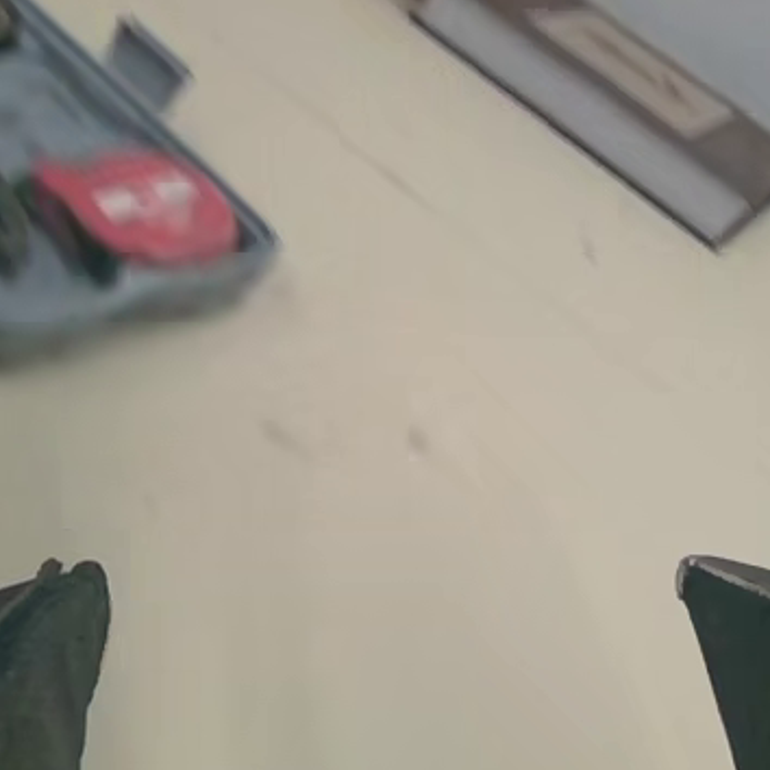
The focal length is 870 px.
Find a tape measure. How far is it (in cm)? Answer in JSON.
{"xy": [144, 207], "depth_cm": 27.2}
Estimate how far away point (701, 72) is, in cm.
67.3
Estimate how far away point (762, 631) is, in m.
0.08
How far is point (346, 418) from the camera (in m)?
0.29
